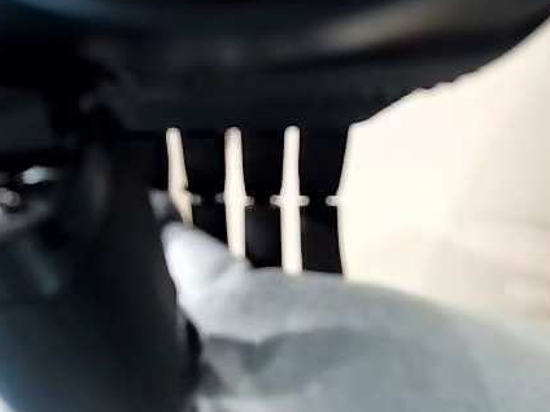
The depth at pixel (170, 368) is seven centimetres.
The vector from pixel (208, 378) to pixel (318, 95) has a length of six centimetres.
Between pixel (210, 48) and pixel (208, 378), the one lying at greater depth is pixel (208, 378).
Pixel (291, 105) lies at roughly seven centimetres from the camera.
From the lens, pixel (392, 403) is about nine centimetres away.
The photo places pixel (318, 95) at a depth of seven centimetres.
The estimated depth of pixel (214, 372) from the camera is eight centimetres.
